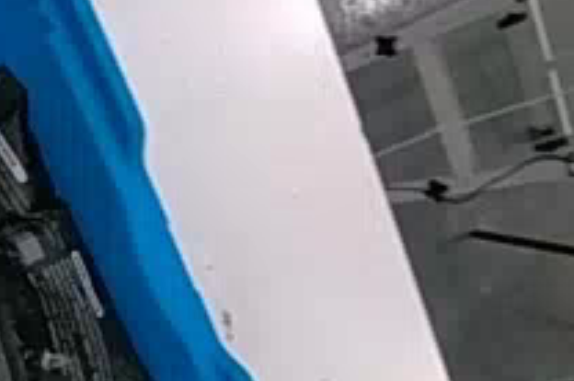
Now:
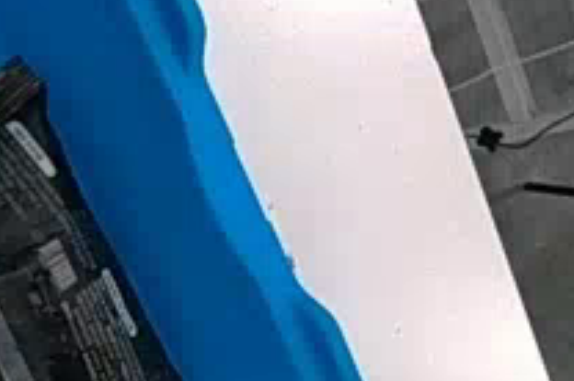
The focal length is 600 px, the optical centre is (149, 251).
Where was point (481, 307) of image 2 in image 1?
[400, 360]
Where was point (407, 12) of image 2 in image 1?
[339, 100]
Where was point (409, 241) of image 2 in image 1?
[335, 299]
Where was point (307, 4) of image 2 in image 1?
[248, 87]
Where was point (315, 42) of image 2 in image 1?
[254, 121]
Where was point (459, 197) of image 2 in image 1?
[382, 260]
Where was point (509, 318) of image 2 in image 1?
[426, 370]
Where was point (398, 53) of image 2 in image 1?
[329, 132]
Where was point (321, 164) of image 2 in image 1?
[256, 229]
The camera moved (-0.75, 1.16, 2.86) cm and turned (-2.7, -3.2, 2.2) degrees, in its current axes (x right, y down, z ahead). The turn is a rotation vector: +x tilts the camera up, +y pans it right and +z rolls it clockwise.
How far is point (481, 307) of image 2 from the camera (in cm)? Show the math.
Same point in image 1: (400, 360)
Lens distortion: small
With the camera's turn undone = (400, 360) rotated by (2.7, 3.2, -2.2) degrees = (442, 323)
Disparity in x = 442 - 481 = -39 px
Pixels from centre = 442 - 149 = 293 px
Depth = (focal length · move right - pixels from centre · move ahead) / disparity = (600 · (-0.75) - 293 · 2.86) / (-39) = (-450 - 837.98) / (-39) = -1287.98 / (-39) = 33.0 cm
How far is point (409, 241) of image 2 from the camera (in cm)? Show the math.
Same point in image 1: (335, 299)
Lens distortion: small
With the camera's turn undone = (335, 299) rotated by (2.7, 3.2, -2.2) degrees = (373, 263)
Disparity in x = 373 - 409 = -36 px
Pixels from centre = 373 - 149 = 224 px
Depth = (focal length · move right - pixels from centre · move ahead) / disparity = (600 · (-0.75) - 224 · 2.86) / (-36) = (-450 - 640.64) / (-36) = -1090.64 / (-36) = 30.3 cm
